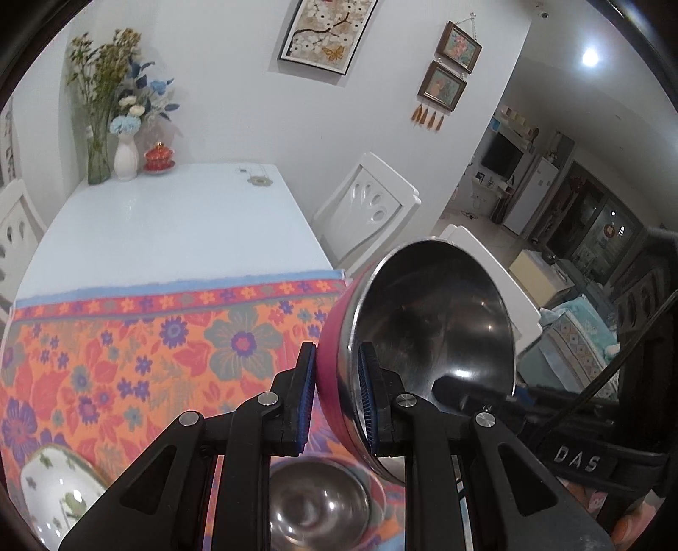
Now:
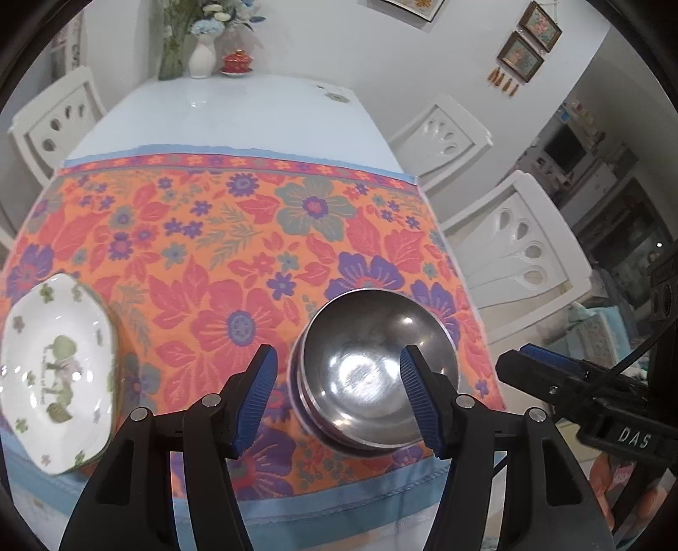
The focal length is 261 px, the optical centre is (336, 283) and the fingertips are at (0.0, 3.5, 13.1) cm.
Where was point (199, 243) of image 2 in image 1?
[151, 404]
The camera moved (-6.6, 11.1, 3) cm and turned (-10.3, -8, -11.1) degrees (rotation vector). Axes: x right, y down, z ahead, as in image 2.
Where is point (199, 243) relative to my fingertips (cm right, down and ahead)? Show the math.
Match in image 1: (151, 404)
Lens distortion: too large to triangulate
Depth by eye ≈ 27.6 cm
Right of the camera ≈ -16.2 cm
Down from the camera ≈ -4.7 cm
Offset = (right, down, depth) − fingertips = (-16.2, -4.7, 27.6) − (0.0, 3.5, 13.1) = (-16.2, -8.2, 14.5) cm
Between the fingers? no
